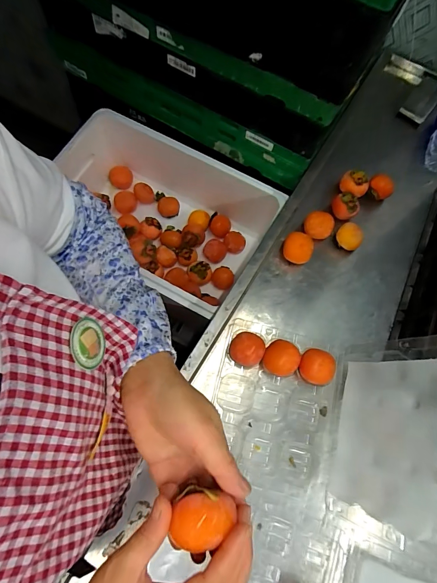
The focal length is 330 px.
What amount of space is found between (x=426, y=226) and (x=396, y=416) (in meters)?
0.398

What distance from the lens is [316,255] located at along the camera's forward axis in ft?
1.965

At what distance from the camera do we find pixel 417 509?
33.1 centimetres

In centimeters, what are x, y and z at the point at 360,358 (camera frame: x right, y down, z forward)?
(20.9, 10.0, 48.5)

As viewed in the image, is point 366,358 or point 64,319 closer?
point 64,319

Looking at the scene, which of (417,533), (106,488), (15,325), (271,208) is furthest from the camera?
(271,208)

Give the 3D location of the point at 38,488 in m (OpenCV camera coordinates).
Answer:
(-0.109, 0.119, 0.199)

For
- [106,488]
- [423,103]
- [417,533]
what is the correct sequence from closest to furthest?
[106,488] < [417,533] < [423,103]

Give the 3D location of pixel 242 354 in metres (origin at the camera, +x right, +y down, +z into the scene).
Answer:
(0.036, 0.093, 0.483)

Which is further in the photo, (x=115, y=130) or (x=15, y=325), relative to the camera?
(x=115, y=130)

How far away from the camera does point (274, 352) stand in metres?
0.494

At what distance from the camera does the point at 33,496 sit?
0.196 metres

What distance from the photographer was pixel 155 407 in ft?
0.874

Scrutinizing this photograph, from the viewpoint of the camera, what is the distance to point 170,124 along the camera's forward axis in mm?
711

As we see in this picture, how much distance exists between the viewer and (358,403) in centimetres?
46.4

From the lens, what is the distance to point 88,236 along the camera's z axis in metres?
0.339

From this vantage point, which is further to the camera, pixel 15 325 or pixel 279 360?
pixel 279 360

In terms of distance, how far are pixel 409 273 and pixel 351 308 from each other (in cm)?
13.7

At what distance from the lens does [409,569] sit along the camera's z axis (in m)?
0.440

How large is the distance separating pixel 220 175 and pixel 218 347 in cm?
36.9

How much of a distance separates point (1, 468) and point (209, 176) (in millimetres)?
638

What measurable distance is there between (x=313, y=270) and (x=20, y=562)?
1.725 ft

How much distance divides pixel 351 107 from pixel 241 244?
0.473 meters
